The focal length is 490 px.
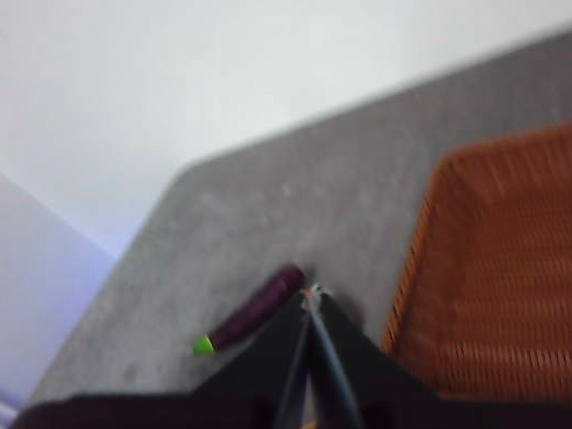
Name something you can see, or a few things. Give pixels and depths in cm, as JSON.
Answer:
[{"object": "basket", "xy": [537, 275], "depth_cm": 41.9}, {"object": "eggplant", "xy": [251, 310], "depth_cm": 61.2}]

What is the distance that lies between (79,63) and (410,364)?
2.830 feet

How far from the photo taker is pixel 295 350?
0.312 feet

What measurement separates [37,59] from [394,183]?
772 millimetres

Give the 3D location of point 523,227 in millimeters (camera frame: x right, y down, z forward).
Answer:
(226, 13, 457)

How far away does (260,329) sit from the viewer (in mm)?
616

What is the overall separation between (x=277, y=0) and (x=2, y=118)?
79.3 cm

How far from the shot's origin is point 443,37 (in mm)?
704

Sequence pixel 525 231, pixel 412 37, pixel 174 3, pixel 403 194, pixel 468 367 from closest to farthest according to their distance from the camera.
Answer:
pixel 468 367
pixel 525 231
pixel 403 194
pixel 412 37
pixel 174 3

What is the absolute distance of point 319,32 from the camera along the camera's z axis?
760 mm

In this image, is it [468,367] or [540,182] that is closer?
[468,367]

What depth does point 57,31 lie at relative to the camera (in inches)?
36.54

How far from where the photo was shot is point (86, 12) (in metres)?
0.873

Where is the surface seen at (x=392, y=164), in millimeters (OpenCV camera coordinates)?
(145, -69, 663)

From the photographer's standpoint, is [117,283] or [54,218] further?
[54,218]

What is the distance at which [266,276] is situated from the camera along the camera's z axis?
2.220 ft

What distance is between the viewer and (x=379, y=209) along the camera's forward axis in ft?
2.035

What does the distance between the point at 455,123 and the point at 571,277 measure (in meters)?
0.293
